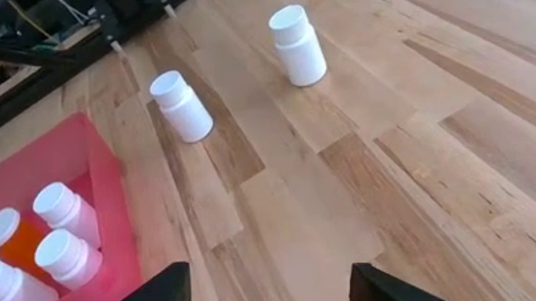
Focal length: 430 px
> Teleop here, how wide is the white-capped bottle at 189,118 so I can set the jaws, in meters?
0.040 m
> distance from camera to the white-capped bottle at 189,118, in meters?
0.450 m
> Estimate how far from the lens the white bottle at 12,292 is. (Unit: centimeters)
37.1 cm
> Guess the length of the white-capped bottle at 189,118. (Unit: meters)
0.076 m
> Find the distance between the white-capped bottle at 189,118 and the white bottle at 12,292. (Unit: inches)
9.3 in
